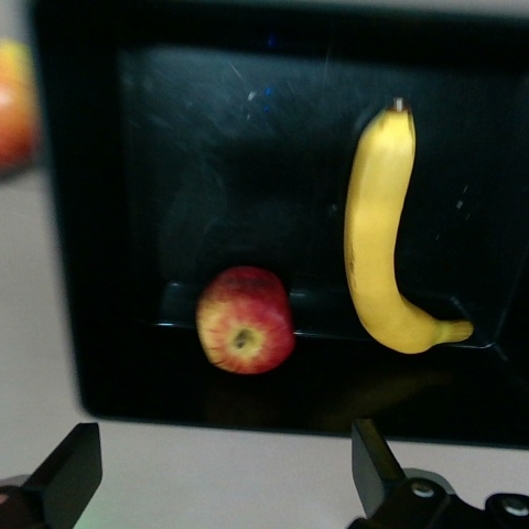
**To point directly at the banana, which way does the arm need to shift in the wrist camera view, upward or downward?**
Up.

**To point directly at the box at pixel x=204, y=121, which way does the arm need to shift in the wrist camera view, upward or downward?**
Up.

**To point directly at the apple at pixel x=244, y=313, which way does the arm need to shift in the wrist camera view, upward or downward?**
Up.

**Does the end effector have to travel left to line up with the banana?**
No.

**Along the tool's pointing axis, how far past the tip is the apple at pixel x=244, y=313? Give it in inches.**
5 inches.

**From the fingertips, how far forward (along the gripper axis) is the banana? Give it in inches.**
4 inches.

